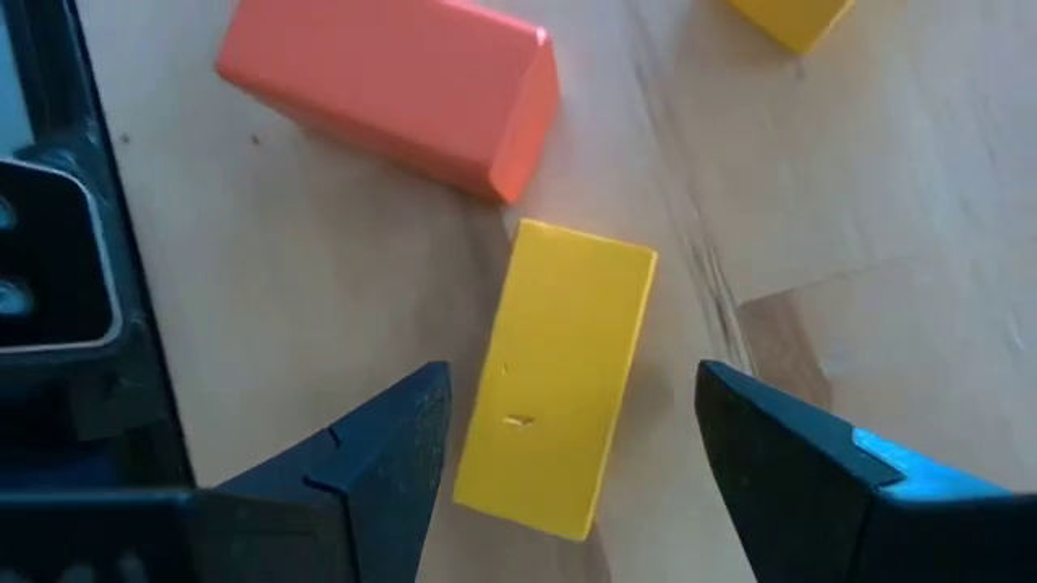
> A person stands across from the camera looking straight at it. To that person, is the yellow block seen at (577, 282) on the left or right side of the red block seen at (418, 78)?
left
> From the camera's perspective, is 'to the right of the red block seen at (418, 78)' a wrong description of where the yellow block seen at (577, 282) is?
no
